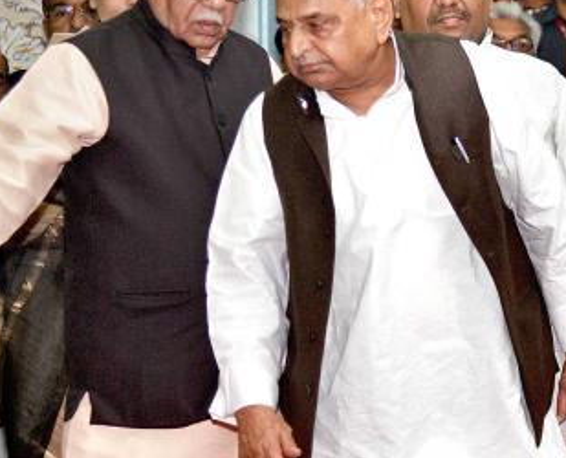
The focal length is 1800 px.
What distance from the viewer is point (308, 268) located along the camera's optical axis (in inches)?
138

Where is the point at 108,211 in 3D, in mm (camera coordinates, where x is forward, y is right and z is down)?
(3715, -357, -36)

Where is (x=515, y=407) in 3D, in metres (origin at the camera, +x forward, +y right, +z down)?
(3.55, 0.46, 0.36)

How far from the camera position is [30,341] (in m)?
4.20

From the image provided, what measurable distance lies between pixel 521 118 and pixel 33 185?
990mm

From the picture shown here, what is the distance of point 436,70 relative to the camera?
358 cm

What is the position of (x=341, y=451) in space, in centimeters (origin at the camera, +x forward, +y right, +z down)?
(353, 12, 44)

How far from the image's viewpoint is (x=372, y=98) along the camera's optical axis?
3583mm

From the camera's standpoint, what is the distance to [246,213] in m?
3.56

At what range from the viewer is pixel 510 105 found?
3.59m

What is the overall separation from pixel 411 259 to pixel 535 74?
3.55ft

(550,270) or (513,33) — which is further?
(513,33)

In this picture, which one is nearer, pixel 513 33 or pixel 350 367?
pixel 350 367

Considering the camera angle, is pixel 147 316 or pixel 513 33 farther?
pixel 513 33

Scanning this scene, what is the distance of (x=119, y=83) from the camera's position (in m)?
3.75

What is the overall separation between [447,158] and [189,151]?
23.3 inches

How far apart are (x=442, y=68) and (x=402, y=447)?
0.76m

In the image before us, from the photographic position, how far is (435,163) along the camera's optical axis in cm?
348

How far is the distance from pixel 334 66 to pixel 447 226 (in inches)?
15.2

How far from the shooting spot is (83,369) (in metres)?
3.77

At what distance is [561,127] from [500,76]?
2.71 feet
